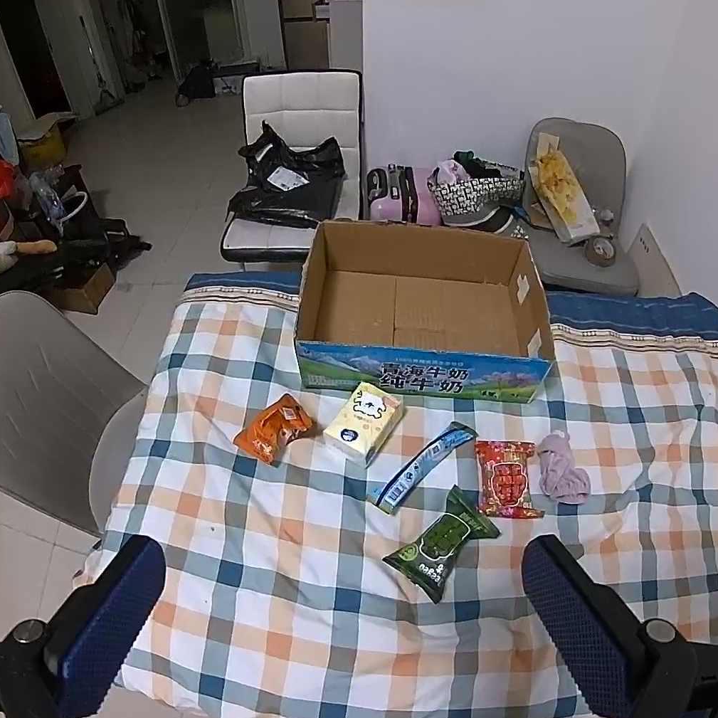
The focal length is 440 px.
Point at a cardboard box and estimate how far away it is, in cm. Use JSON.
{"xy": [414, 309], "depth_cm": 65.1}
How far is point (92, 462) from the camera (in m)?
0.849
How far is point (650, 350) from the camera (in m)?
0.595
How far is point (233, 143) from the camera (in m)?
2.293
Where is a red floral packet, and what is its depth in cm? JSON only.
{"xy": [505, 492], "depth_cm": 48.6}
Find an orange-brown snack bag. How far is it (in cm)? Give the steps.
Pixel: (284, 422)
Endpoints: (249, 453), (301, 406)
Size in pixels = sqrt((301 - 249)**2 + (453 - 406)**2) = 70 px
Actual size ~ 8.6 cm
Distance from the camera = focal length * actual size / size in pixels = 440 * 8.6 / 70 = 54.1 cm
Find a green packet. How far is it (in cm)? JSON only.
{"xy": [426, 560], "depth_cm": 44.3}
